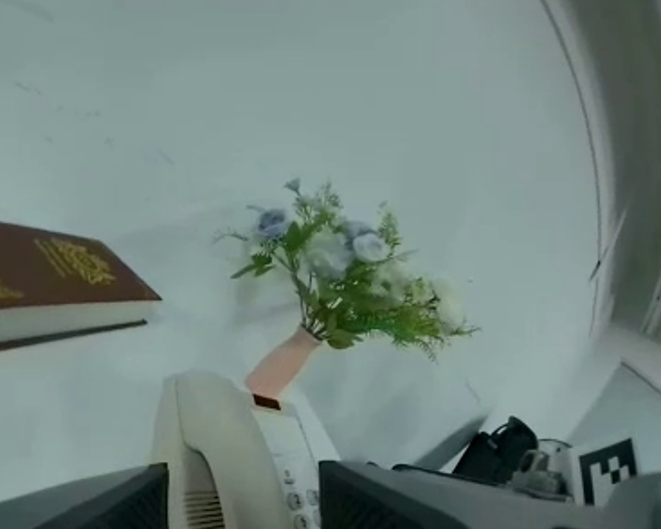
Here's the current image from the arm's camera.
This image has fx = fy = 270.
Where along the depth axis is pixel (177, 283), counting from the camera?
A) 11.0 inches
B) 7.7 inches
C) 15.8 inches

C

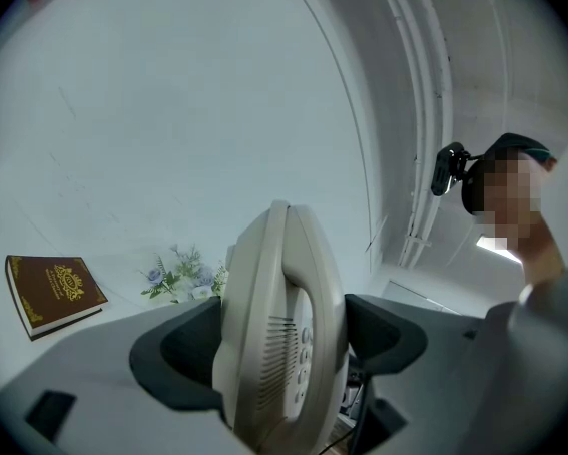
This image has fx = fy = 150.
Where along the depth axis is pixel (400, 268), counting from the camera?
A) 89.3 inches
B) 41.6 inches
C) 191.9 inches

A

